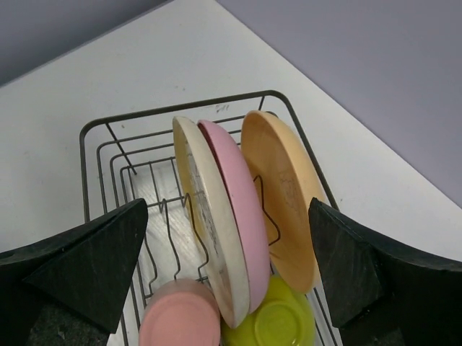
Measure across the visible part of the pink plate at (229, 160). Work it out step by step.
Real size ≈ 15.0 cm
Edges: (218, 124), (264, 295)
Size in the image = √((264 − 218)² + (295 − 124)²) = 177 px
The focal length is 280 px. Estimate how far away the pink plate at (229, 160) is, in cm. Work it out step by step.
Depth = focal length × real size ÷ size in the image = 280 × 15.0 ÷ 177 = 23.7 cm
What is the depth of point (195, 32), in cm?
53.3
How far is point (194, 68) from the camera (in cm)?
50.1
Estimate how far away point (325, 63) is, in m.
0.481
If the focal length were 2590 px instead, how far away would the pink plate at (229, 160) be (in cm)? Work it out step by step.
Depth = focal length × real size ÷ size in the image = 2590 × 15.0 ÷ 177 = 219.5 cm
